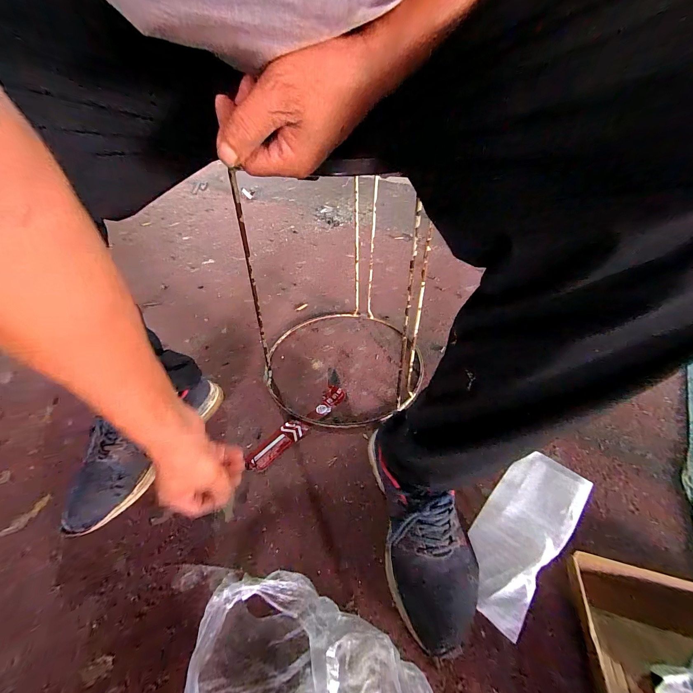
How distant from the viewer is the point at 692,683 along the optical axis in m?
0.308

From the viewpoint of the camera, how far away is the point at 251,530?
0.441 meters

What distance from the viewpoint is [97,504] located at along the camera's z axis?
42.3 cm

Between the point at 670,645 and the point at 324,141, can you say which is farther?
the point at 670,645

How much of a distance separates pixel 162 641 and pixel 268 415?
324 millimetres

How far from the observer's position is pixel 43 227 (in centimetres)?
19.0

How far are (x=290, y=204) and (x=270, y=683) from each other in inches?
64.95

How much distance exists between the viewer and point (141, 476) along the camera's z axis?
464mm

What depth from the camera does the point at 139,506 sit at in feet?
1.494

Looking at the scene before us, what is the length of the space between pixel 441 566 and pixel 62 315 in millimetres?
453

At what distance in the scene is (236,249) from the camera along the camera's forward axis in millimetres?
1136

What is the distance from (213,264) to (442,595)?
3.650ft

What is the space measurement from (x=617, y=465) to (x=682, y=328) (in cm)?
51.4

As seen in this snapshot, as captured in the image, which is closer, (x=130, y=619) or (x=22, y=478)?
(x=130, y=619)

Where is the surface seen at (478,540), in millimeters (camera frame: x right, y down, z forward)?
(177, 260, 401)

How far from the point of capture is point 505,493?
1.326 ft

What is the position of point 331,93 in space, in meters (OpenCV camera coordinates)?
(-0.011, -0.184, 0.217)

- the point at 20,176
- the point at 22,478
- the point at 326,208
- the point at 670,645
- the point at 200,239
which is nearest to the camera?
the point at 20,176

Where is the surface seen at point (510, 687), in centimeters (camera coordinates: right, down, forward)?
(17.9, 37.2, 32.7)

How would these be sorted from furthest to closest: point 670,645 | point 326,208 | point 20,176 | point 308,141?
point 326,208
point 670,645
point 308,141
point 20,176

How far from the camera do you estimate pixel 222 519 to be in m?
0.453

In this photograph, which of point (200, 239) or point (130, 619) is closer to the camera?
point (130, 619)

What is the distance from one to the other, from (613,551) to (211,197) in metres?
1.785
